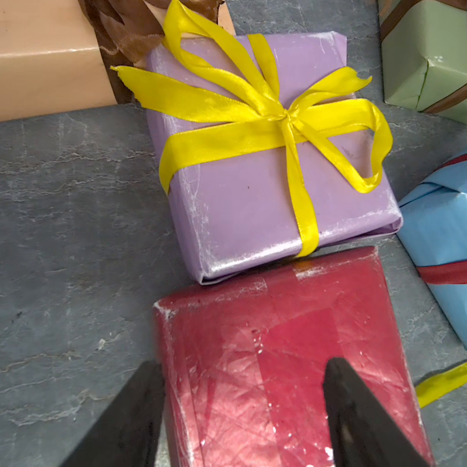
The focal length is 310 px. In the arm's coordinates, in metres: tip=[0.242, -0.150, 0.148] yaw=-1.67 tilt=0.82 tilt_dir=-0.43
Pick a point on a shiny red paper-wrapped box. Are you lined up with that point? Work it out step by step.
Shiny red paper-wrapped box: pixel (270, 400)
Where the gripper would land if it went straight down: (197, 351)
Error right in the image ≈ 0.036 m
Error up in the image ≈ -0.023 m
Image right, in the arm's axes = (cos(yaw), sin(yaw)) = (cos(-1.67), sin(-1.67)) = (-0.099, -0.995)
Image up, in the arm's axes = (-sin(yaw), cos(yaw)) = (0.995, -0.099)
Move = error right × image right + error up × image up = 0.036 × (-0.099, -0.995) + (-0.023) × (0.995, -0.099) = (-0.026, -0.034) m
Target = tip + move = (0.242, -0.150) + (-0.026, -0.034) = (0.216, -0.184) m
Length of the move = √((-0.026)² + (-0.034)²) = 0.043 m
Lined up (within 0.02 m)? 0.043 ≥ 0.02, so no
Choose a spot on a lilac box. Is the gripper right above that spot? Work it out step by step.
Lilac box: pixel (236, 207)
Where the gripper would land if it went straight down: (197, 351)
Error right in the image ≈ 0.018 m
Error up in the image ≈ 0.067 m
Image right, in the arm's axes = (cos(yaw), sin(yaw)) = (cos(-1.67), sin(-1.67)) = (-0.099, -0.995)
Image up, in the arm's axes = (-sin(yaw), cos(yaw)) = (0.995, -0.099)
Move = error right × image right + error up × image up = 0.018 × (-0.099, -0.995) + 0.067 × (0.995, -0.099) = (0.065, -0.025) m
Target = tip + move = (0.242, -0.150) + (0.065, -0.025) = (0.307, -0.175) m
Length of the move = √(0.065² + (-0.025)²) = 0.070 m
Lined up (within 0.02 m)? 0.070 ≥ 0.02, so no
